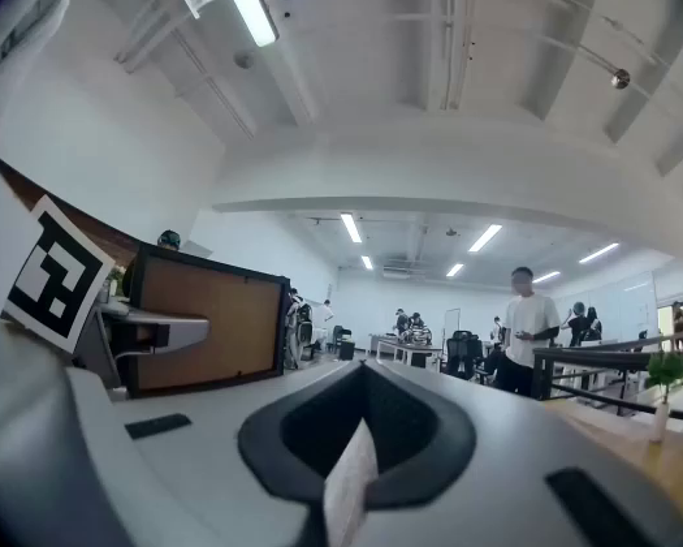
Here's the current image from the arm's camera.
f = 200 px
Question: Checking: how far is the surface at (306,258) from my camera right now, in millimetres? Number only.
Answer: 4669

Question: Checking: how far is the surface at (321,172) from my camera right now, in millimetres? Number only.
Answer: 1811

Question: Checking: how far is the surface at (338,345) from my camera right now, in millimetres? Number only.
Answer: 5311

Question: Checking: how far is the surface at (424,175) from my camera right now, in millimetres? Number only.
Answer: 1508

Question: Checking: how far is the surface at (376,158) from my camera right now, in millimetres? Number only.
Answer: 1680

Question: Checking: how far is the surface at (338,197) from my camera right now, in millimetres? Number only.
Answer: 1700

